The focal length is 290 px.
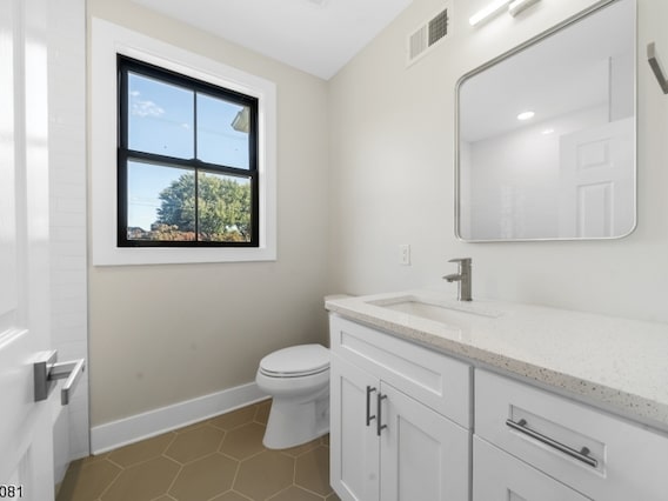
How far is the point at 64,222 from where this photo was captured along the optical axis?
1.50 meters

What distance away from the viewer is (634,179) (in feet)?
2.95

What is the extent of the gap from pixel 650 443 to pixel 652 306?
650mm

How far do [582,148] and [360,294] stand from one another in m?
1.44

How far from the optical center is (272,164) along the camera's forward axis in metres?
2.15

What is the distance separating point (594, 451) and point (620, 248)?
73 cm

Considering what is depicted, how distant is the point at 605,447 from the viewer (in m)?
0.50

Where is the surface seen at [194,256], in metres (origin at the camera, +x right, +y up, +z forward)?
(-0.90, -0.04, 1.88)

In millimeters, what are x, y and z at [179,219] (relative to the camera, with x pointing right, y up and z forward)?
(-1026, 206, 1930)

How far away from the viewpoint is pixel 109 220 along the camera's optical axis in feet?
5.34

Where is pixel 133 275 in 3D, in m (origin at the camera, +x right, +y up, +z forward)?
(-1.18, -0.15, 1.71)

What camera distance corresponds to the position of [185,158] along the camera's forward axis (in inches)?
76.4

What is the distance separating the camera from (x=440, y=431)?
78 centimetres

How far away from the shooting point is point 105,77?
1604 mm

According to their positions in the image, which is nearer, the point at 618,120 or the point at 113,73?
the point at 618,120

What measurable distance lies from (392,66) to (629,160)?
1.36 metres

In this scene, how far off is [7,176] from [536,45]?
1620 mm

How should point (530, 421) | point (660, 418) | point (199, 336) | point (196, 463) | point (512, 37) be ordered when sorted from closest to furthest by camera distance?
point (660, 418)
point (530, 421)
point (512, 37)
point (196, 463)
point (199, 336)

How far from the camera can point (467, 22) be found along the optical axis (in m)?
1.36

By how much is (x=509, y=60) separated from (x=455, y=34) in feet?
1.14

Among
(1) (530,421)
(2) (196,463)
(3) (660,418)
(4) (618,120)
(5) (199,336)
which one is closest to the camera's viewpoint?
(3) (660,418)

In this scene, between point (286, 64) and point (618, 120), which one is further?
point (286, 64)

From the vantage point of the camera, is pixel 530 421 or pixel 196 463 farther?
pixel 196 463
